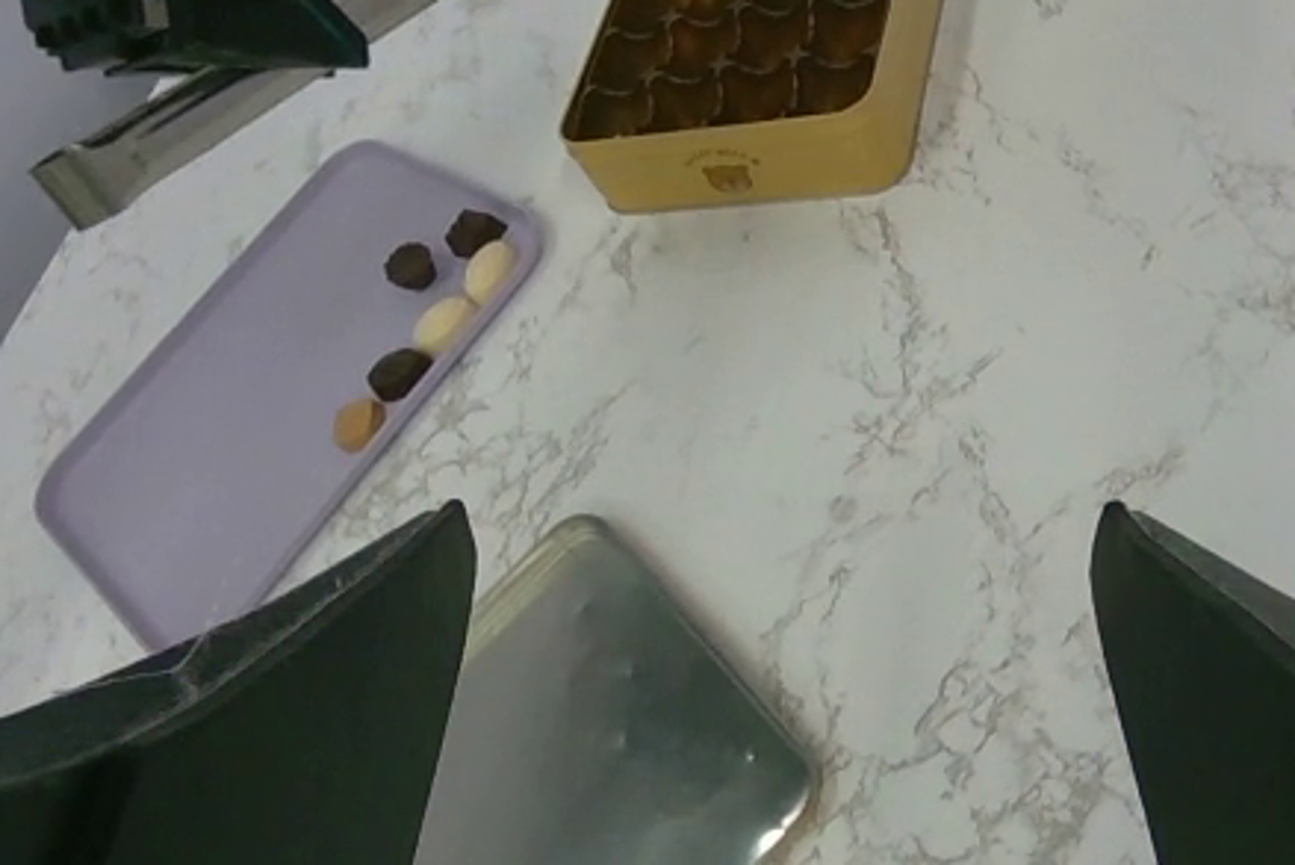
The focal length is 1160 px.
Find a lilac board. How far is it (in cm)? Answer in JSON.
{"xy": [210, 470], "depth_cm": 65.7}
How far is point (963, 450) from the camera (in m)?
0.490
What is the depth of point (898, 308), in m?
0.543
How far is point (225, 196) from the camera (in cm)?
81.3
